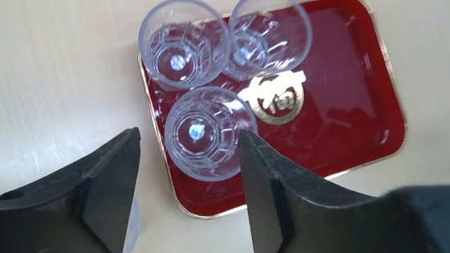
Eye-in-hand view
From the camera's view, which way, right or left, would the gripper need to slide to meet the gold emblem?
right
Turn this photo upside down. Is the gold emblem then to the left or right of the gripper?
left
